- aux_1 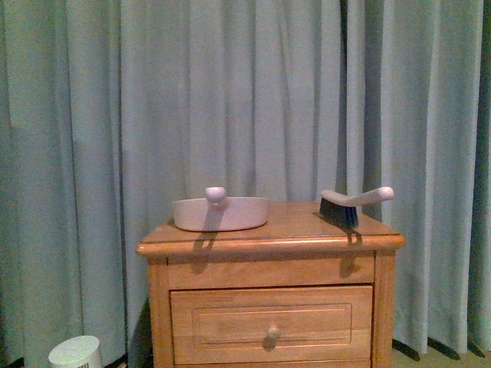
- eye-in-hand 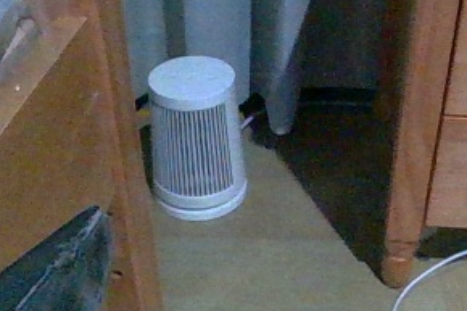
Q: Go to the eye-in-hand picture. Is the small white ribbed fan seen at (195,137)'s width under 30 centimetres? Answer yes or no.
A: Yes.
